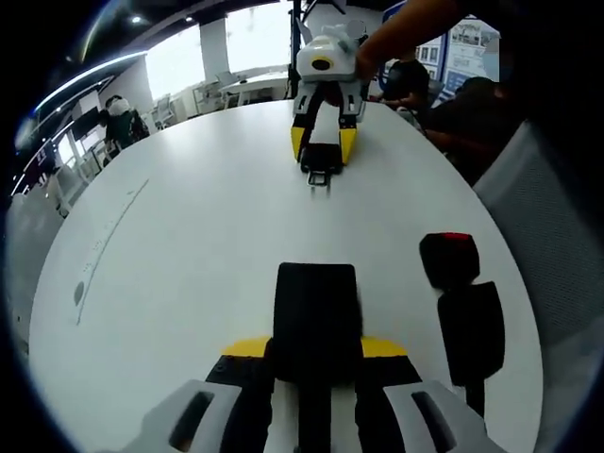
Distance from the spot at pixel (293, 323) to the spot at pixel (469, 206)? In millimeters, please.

Straight line: 277 mm.

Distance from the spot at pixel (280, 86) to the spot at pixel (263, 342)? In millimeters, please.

Straight line: 2000 mm.

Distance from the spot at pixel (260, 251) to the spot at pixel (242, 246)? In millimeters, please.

Straight line: 20 mm.

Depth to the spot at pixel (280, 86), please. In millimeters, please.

It's 1427 mm away.

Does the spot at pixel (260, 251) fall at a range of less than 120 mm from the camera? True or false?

false

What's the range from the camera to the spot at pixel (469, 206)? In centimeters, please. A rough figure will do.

It's roughly 21 cm from the lens.

